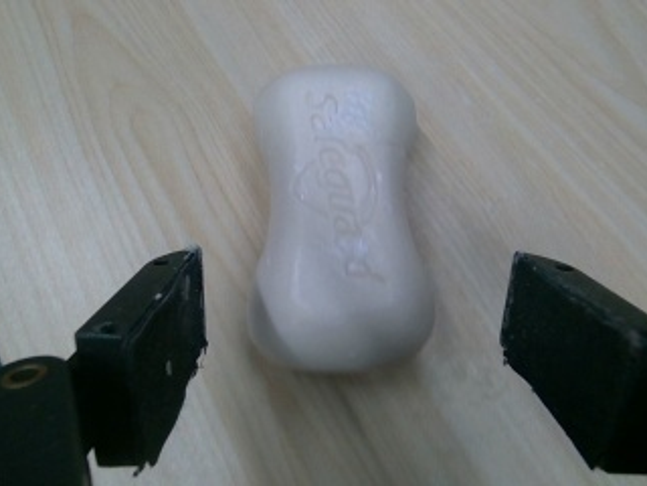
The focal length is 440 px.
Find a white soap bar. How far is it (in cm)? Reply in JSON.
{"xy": [342, 298], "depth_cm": 11.1}
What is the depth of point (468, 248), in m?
0.147
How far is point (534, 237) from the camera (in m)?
0.148
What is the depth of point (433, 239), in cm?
14.7
